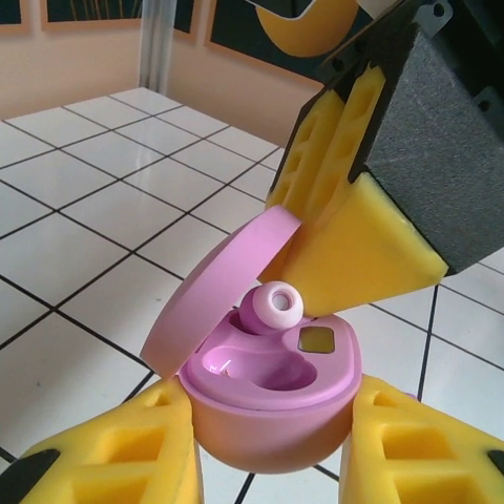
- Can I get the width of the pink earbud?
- 1.6 cm
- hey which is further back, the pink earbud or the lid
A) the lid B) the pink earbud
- B)
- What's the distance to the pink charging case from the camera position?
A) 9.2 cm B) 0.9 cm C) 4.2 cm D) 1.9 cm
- A)
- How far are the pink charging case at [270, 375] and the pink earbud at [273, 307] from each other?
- 1.6 cm
